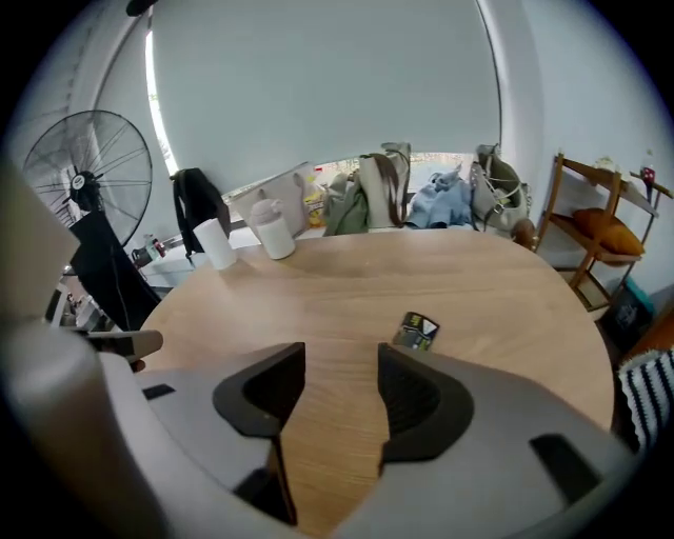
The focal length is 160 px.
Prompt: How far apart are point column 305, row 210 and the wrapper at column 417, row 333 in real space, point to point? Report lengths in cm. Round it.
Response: The real-world distance between point column 305, row 210 and the wrapper at column 417, row 333 is approximately 57 centimeters.

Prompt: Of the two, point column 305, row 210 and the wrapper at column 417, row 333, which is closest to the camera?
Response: When point column 305, row 210 and the wrapper at column 417, row 333 are compared by distance to the camera, the closer is the wrapper at column 417, row 333.

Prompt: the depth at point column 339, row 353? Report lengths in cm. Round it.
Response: The distance from the camera to point column 339, row 353 is 17 centimeters.

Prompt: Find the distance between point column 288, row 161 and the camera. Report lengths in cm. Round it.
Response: The estimated depth of point column 288, row 161 from the camera is 60 centimeters.

